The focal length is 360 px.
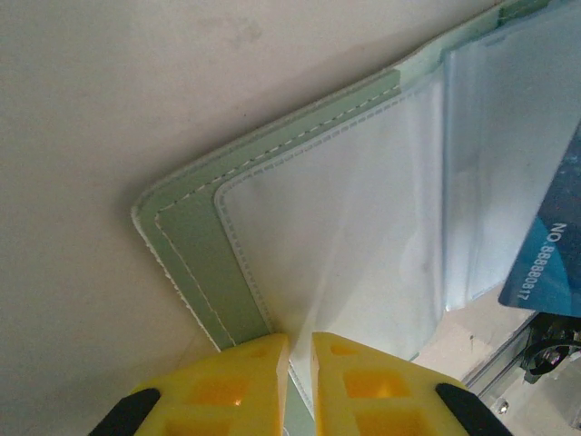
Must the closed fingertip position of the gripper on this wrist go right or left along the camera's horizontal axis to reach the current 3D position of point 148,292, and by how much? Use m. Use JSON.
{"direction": "left", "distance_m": 0.030}

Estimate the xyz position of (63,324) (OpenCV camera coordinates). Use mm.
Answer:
(-40, 19, 63)

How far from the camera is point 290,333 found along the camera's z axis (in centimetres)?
9.4

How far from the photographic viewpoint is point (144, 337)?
73 millimetres

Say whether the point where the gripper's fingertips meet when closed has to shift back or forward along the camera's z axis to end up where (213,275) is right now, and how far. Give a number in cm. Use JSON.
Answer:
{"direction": "back", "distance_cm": 1.9}

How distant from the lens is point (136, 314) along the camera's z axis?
70 mm

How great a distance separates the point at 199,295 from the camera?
2.93 inches

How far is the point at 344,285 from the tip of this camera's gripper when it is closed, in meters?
0.021

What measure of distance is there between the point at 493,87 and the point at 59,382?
126mm

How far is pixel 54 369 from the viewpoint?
65 mm

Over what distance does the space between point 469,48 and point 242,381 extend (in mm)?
94

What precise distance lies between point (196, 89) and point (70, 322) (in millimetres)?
47

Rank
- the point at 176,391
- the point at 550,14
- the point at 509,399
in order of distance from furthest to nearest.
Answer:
the point at 509,399 → the point at 550,14 → the point at 176,391

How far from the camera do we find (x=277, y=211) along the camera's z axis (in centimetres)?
7.6

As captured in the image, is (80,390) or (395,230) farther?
(395,230)

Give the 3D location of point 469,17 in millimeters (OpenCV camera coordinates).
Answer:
(46, -52, 91)

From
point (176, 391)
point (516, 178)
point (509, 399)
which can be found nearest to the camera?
point (176, 391)

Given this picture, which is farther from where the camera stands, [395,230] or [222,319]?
[395,230]

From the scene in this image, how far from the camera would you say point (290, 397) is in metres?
0.106

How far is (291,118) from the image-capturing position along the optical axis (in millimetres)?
70

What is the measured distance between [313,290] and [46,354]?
57 millimetres

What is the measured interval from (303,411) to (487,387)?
0.601 ft

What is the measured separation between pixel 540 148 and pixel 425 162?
5.6 centimetres

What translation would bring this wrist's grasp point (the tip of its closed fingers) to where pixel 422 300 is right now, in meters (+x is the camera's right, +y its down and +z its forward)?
(0.045, -0.005, 0.033)

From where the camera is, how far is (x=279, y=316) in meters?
0.089

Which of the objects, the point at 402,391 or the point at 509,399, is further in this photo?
the point at 509,399

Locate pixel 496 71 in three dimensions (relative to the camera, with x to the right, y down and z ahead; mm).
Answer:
(57, -40, 98)
